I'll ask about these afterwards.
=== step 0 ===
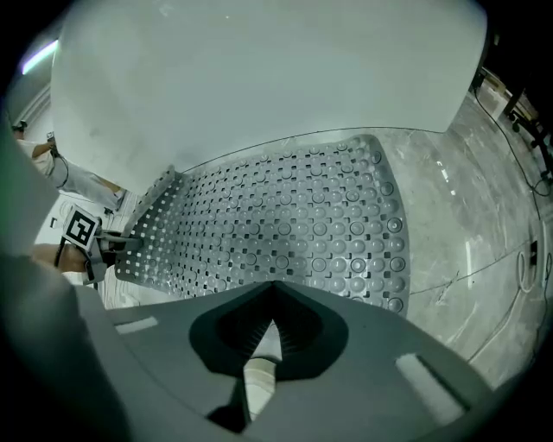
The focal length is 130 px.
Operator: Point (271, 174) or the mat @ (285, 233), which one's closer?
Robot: mat @ (285, 233)
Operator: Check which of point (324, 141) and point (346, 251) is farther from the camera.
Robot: point (324, 141)
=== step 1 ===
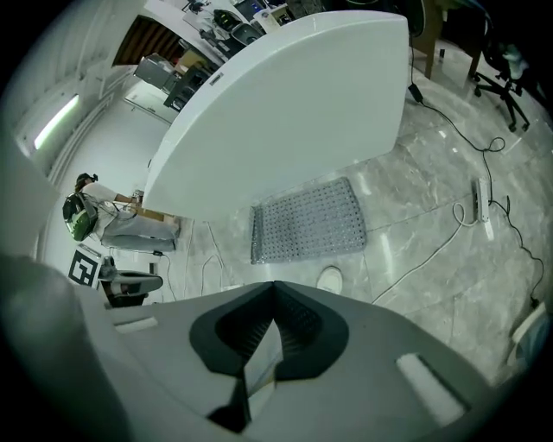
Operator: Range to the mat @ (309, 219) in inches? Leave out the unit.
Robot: 25.4
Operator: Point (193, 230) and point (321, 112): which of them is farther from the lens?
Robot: point (193, 230)
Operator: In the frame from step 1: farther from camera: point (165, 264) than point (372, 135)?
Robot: yes
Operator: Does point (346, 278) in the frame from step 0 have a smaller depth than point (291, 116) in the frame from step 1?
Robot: yes
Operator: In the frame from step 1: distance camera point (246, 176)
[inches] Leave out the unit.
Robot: 22.9
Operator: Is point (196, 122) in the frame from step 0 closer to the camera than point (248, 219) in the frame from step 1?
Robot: yes
